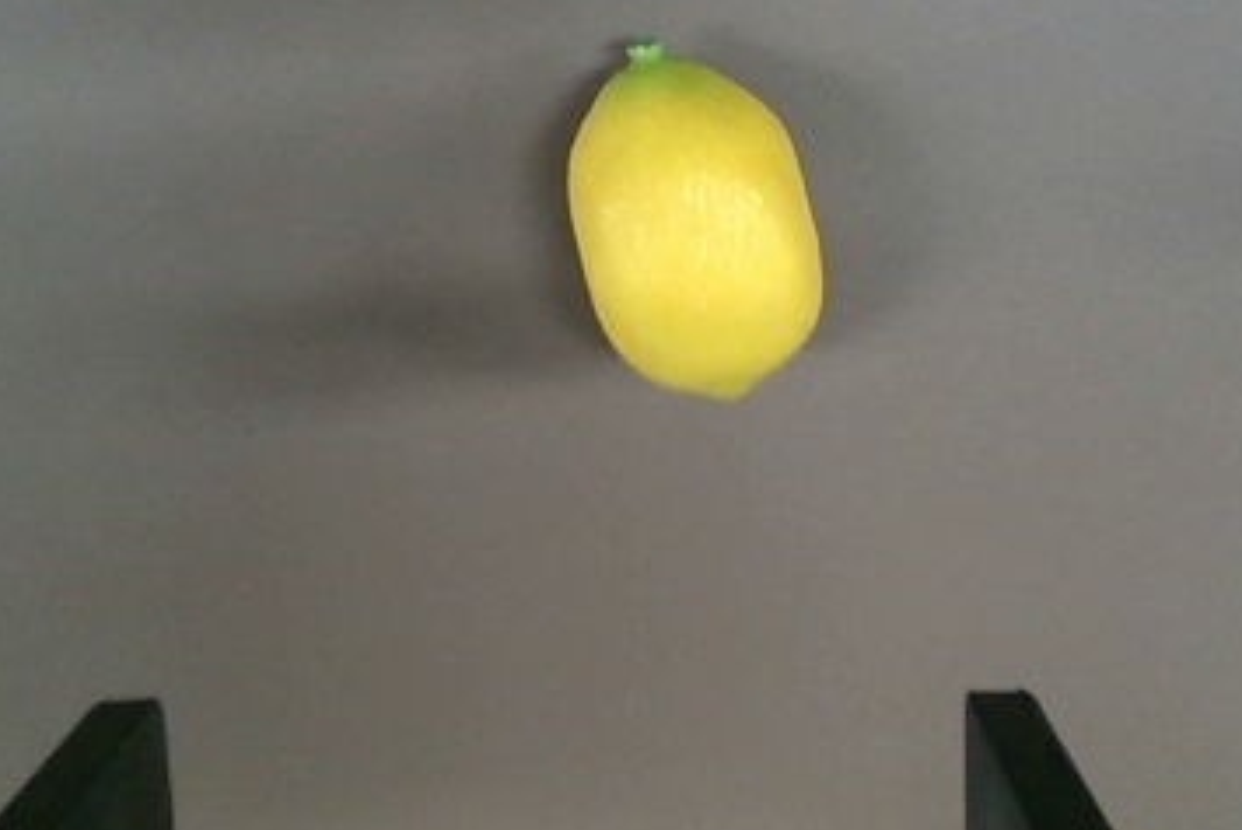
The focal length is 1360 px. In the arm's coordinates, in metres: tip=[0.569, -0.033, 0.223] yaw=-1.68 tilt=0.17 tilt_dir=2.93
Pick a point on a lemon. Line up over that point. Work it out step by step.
Lemon: pixel (687, 187)
Spot straight below the gripper: (618, 271)
Error right in the image: about 0.017 m
Error up in the image: about 0.020 m
Image right, in the arm's axes = (cos(yaw), sin(yaw)) = (cos(-1.68), sin(-1.68)) = (-0.109, -0.994)
Image up, in the arm's axes = (-sin(yaw), cos(yaw)) = (0.994, -0.109)
Move = error right * image right + error up * image up = 0.017 * (-0.109, -0.994) + 0.020 * (0.994, -0.109) = (0.018, -0.019) m
Goal = tip + move = (0.569, -0.033) + (0.018, -0.019) = (0.587, -0.052) m
Length of the move = sqrt(0.018^2 + (-0.019)^2) = 0.026 m
Lined up to begin with (within 0.02 m)? 0.026 >= 0.02, so no
